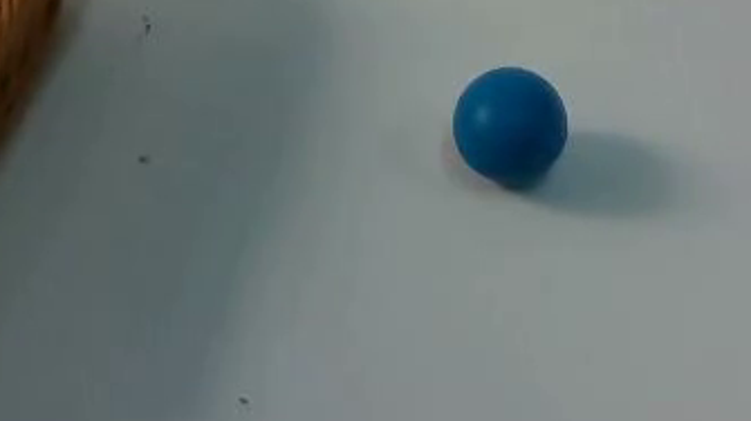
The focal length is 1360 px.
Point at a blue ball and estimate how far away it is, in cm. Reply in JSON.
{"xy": [512, 126], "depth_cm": 48.2}
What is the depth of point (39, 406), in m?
0.448
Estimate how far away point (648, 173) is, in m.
0.514
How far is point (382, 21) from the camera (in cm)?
56.6
